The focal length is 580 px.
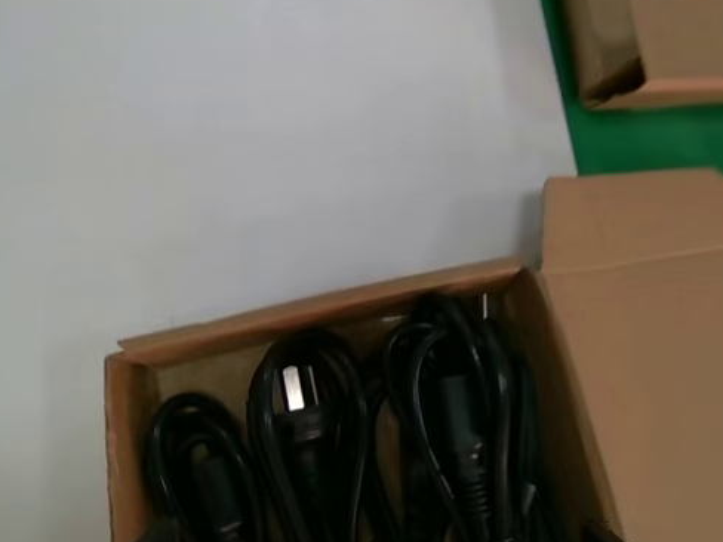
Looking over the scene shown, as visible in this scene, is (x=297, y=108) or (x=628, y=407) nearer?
(x=628, y=407)

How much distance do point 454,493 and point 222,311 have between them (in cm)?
14.4

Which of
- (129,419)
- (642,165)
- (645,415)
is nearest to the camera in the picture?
(129,419)

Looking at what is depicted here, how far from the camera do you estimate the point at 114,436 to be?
235 millimetres

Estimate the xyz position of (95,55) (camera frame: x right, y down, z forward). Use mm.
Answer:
(-149, -120, 322)

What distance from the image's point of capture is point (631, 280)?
0.984 ft

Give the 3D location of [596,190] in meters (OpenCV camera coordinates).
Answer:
(0.122, -0.042, 0.306)

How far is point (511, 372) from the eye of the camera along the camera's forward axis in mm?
257

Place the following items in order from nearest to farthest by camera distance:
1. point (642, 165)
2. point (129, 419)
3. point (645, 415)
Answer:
point (129, 419) → point (645, 415) → point (642, 165)

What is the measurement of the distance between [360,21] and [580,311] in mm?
206

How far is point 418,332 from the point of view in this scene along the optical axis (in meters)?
0.264

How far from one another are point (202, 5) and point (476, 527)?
1.019 feet

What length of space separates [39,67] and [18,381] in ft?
0.564

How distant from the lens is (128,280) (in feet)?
0.981

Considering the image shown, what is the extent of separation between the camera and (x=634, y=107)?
349mm

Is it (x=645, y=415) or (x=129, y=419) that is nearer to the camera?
(x=129, y=419)

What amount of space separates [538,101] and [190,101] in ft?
0.659

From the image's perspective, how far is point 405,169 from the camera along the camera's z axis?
0.326 m

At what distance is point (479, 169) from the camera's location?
331 millimetres

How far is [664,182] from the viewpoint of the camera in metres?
0.321

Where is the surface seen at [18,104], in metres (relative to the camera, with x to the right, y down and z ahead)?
(-0.188, -0.091, 0.313)

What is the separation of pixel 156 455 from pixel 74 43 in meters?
0.232

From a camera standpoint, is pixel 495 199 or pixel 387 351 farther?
pixel 495 199
